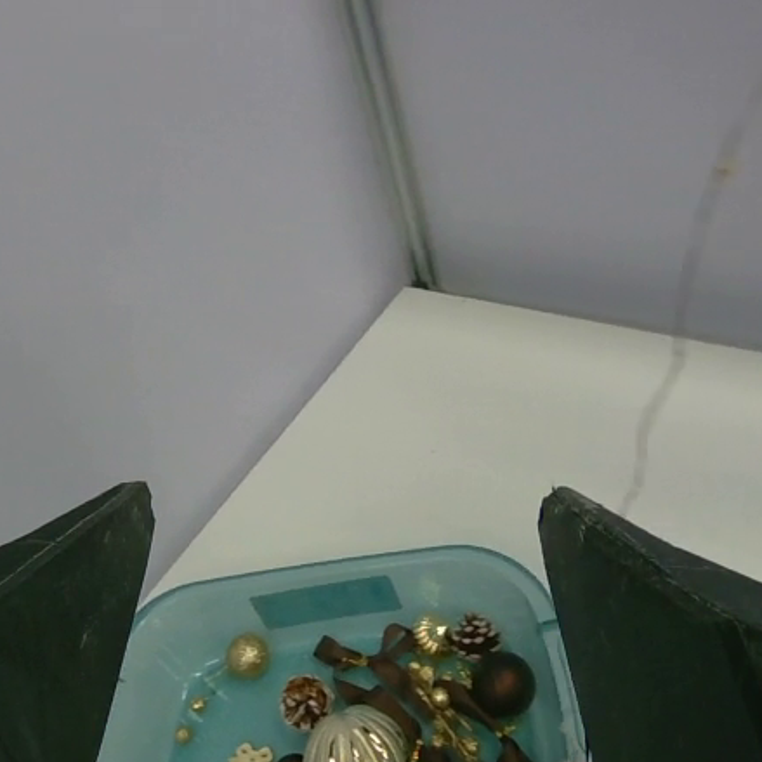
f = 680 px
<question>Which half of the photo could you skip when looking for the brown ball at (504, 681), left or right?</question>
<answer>Left</answer>
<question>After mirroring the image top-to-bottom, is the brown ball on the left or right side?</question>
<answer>Right</answer>
